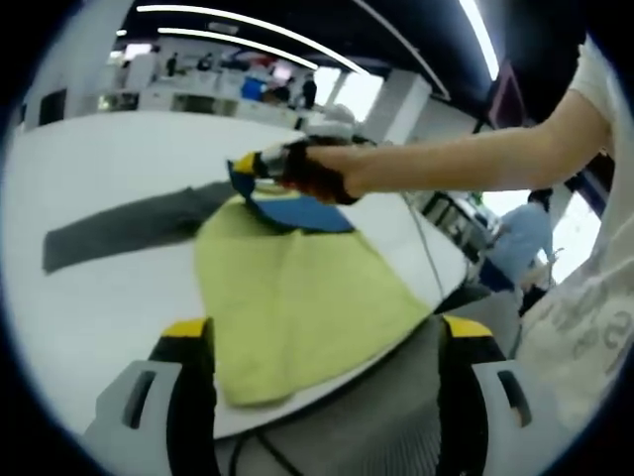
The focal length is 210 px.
farther-by the surface at column 254, row 89 vs the surface at column 155, row 261 ... 178.1 centimeters
nearer to lens (the surface at column 296, row 343 / the surface at column 398, row 305) ... The surface at column 296, row 343
Euclidean the surface at column 208, row 256–the surface at column 296, row 343 ... 16.2 centimeters
the surface at column 243, row 272 vs the surface at column 261, row 237 farther ... The surface at column 261, row 237
